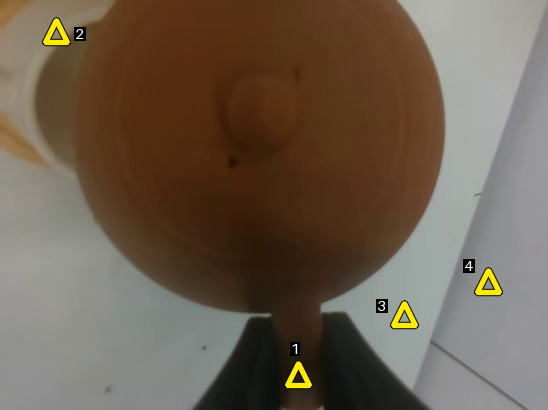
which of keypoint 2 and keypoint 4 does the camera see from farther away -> Keypoint 4
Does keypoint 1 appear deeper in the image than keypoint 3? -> No
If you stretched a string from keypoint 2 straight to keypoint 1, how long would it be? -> 114 mm
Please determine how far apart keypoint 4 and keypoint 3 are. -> 97 mm
